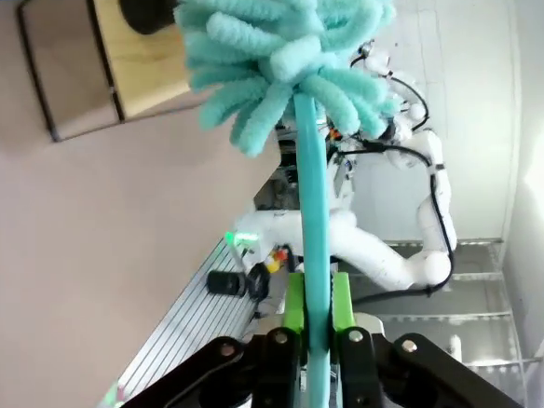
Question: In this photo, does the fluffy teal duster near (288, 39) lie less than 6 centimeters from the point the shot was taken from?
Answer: nope

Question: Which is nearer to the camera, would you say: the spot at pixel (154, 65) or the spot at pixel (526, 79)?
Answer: The spot at pixel (154, 65) sits closer.

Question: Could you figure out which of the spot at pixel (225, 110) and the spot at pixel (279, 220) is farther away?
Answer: That would be the spot at pixel (279, 220).

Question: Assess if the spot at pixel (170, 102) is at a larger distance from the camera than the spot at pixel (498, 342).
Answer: nope

